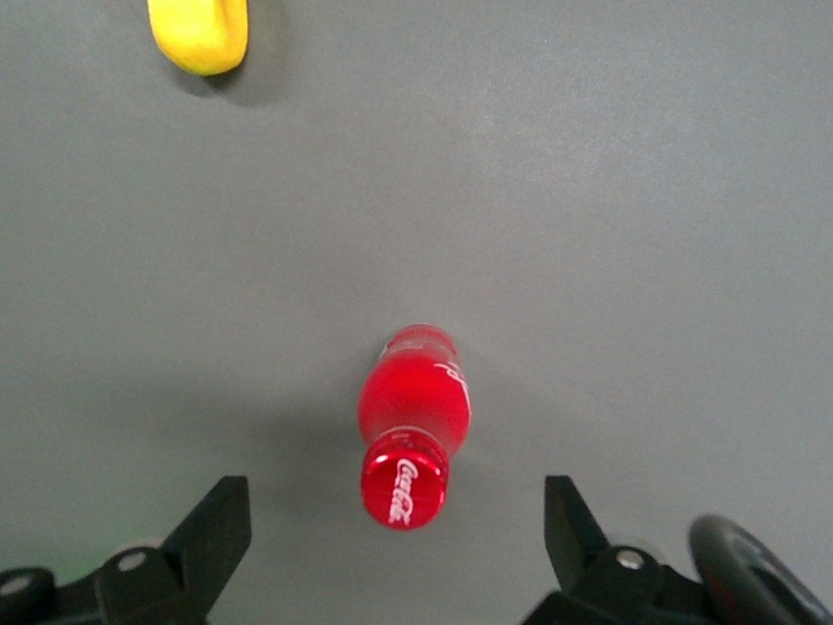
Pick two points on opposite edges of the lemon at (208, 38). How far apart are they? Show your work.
Physical size: about 5.0 cm
Edge pixels: (154, 38), (249, 38)
Apparent size = 249 - 154 = 95 px
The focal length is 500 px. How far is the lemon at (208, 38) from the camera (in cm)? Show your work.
Distance from the camera = focal length * physical size / apparent size = 500 * 5.0 / 95 = 26.3 cm
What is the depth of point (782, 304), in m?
0.33
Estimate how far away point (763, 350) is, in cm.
33.1
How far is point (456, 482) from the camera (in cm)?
34.1
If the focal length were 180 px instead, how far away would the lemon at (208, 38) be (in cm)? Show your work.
Distance from the camera = focal length * physical size / apparent size = 180 * 5.0 / 95 = 9.5 cm
